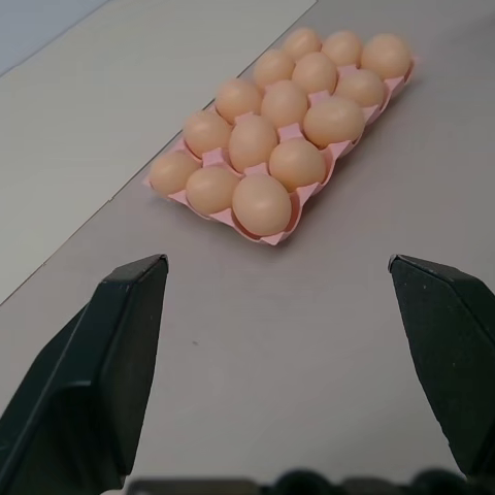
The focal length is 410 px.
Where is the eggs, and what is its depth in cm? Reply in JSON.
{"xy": [263, 204], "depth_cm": 27.8}
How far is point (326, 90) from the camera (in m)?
0.336
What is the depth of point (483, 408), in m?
0.067
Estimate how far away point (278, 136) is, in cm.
31.7
